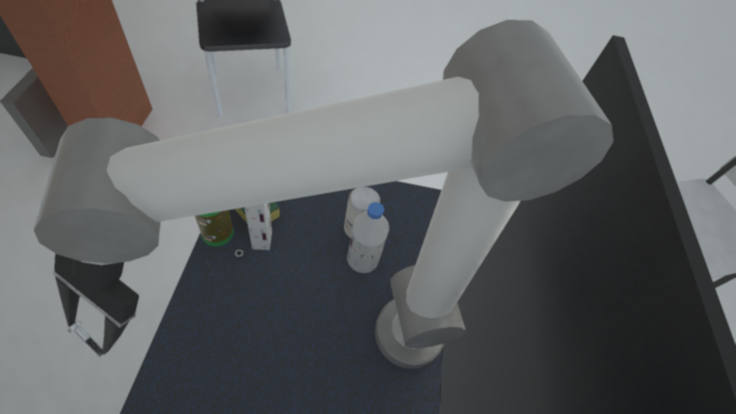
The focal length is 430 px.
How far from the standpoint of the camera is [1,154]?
6.792 feet

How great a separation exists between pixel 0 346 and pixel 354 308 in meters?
1.562

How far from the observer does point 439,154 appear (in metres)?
0.349

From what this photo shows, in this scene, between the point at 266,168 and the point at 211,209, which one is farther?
the point at 211,209

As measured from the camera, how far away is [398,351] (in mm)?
801

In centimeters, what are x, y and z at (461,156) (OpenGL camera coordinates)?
(7.7, 4.2, -35.0)

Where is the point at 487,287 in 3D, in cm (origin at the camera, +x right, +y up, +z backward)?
(30.5, -20.4, -108.7)

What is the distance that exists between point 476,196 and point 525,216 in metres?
0.578

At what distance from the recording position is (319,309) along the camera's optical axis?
34.01 inches

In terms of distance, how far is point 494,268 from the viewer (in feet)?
3.495

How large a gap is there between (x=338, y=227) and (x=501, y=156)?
689 millimetres

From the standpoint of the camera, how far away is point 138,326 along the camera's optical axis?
1.700 metres

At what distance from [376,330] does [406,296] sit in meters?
0.160

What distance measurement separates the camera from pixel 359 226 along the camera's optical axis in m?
0.812

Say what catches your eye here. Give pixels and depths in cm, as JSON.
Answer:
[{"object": "bottle", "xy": [368, 239], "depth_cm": 81.0}, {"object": "bolt", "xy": [85, 337], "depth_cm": 59.6}]

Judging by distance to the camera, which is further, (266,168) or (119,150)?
(119,150)

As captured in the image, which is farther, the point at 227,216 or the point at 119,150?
the point at 227,216

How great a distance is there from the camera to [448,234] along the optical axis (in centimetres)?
48.1
